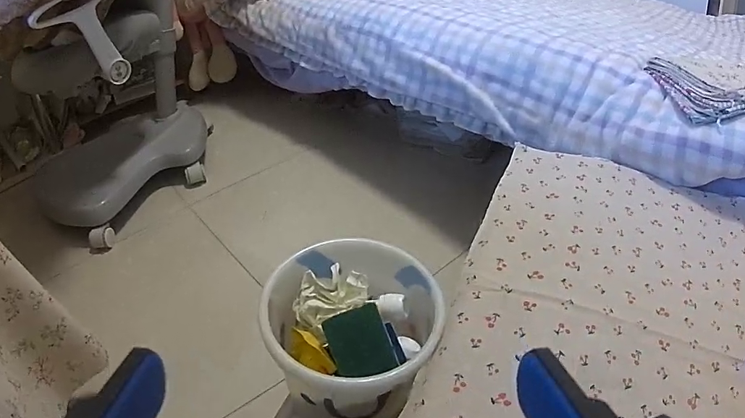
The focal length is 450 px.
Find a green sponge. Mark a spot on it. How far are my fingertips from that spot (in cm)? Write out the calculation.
Where the fingertips would meet: pixel (338, 347), depth ~ 13.1 cm
Green sponge: pixel (359, 343), depth ~ 43.1 cm
Ahead = object depth - fingertip depth = 43.1 - 13.1 = 30.0 cm
Right of the fingertips ~ 2.0 cm
Down from the fingertips ~ 7.6 cm
Straight-line distance = sqrt(ahead**2 + right**2 + down**2) = sqrt(30.0**2 + 2.0**2 + 7.6**2) = 31.0 cm
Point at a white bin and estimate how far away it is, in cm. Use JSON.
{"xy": [343, 408], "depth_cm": 43.4}
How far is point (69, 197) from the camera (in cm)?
101.8
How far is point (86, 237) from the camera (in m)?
1.050
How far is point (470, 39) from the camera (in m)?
0.797
